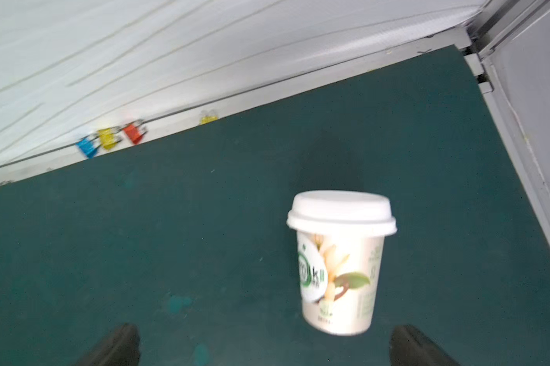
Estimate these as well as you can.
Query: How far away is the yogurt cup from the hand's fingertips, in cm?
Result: 8.9
